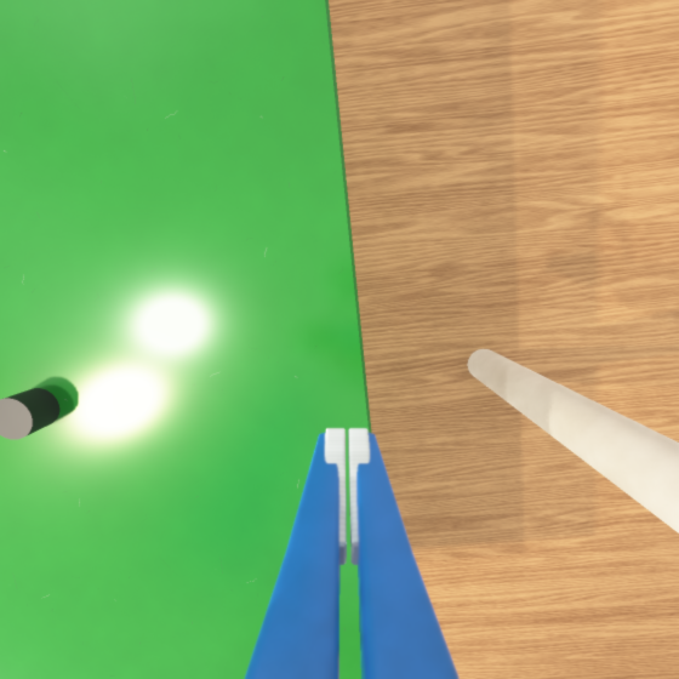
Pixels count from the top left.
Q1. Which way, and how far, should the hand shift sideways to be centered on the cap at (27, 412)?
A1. Left by 19.9 centimeters.

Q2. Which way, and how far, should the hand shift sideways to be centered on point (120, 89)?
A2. Left by 13.3 centimeters.

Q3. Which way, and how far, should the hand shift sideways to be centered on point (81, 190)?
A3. Left by 16.3 centimeters.

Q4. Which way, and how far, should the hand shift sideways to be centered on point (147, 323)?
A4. Left by 13.0 centimeters.

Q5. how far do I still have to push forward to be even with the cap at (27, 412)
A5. Approximately 9.4 centimeters.

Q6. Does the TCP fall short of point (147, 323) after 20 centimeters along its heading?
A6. No.

